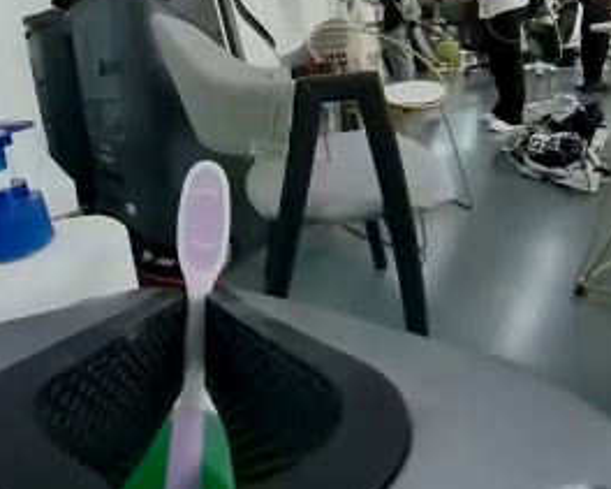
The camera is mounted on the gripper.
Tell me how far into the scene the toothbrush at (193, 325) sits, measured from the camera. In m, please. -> About 0.113 m
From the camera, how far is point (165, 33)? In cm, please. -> About 51.5 cm
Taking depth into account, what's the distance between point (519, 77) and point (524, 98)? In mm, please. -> About 145 mm
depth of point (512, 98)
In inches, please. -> About 81.5 in
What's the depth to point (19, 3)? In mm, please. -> About 704 mm
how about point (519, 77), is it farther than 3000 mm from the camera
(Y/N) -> N
